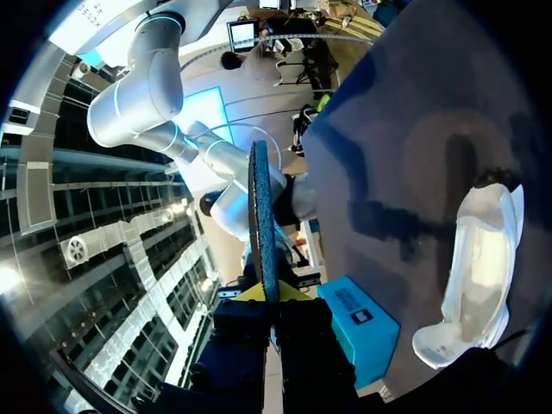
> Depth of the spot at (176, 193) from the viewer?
6.19m
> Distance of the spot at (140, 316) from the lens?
2.87m
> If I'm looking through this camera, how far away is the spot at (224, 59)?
1.36m
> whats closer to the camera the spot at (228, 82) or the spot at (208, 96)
the spot at (208, 96)
